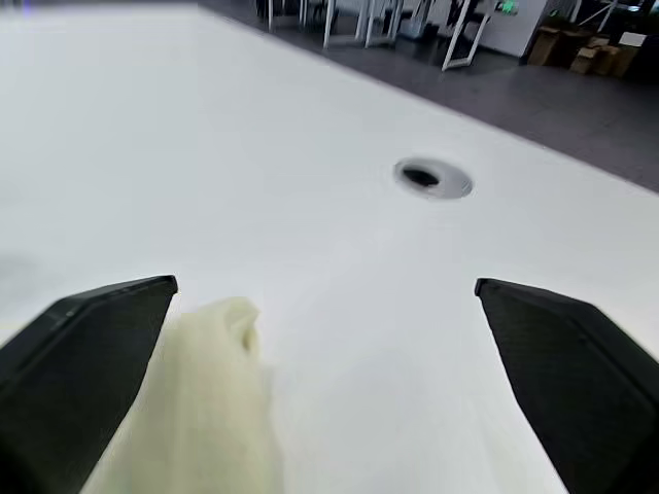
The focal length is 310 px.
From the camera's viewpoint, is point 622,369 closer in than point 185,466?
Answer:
yes
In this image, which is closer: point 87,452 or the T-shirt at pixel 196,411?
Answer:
From the camera's viewpoint, the closer of point 87,452 and the T-shirt at pixel 196,411 is point 87,452.
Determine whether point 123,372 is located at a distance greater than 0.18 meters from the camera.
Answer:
no
